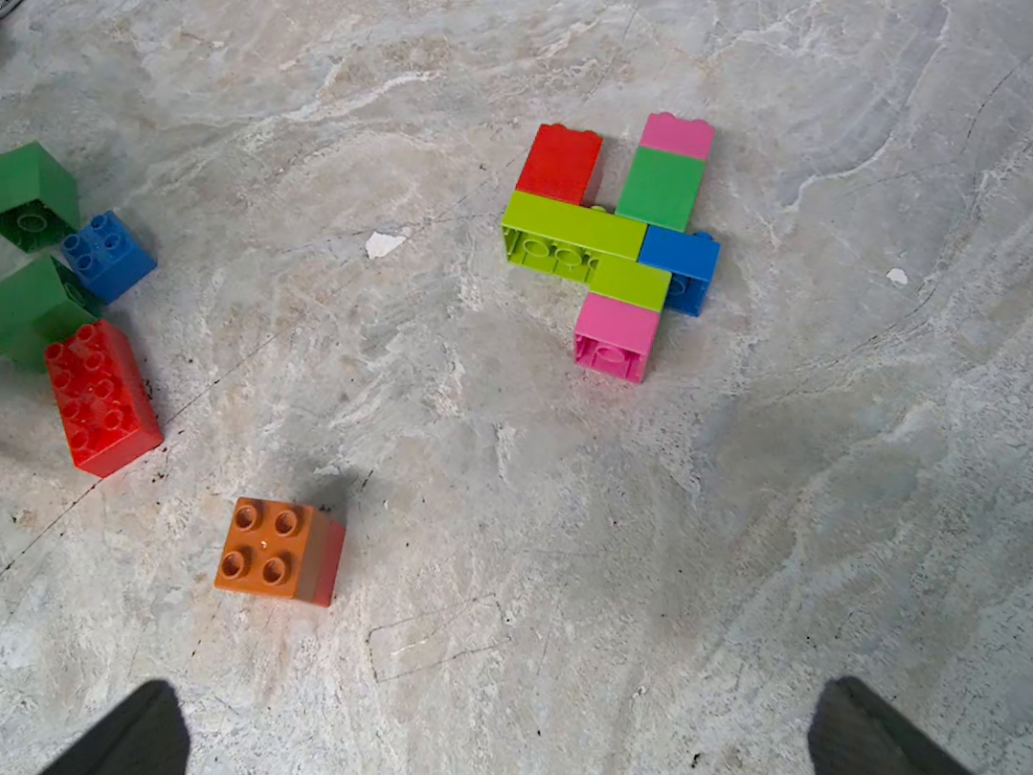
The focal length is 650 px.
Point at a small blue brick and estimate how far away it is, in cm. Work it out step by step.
Location: (110, 256)
Opposite edges: (79, 279), (132, 235)
Apparent size = √((132 - 79)² + (279 - 235)²) = 69 px
Real size ≈ 3.3 cm
Distance = focal length · real size / apparent size = 650 · 3.3 / 69 = 31.1 cm
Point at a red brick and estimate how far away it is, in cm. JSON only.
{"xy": [100, 396], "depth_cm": 29.4}
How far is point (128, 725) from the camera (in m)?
0.086
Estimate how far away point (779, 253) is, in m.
0.315
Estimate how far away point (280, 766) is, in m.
0.244
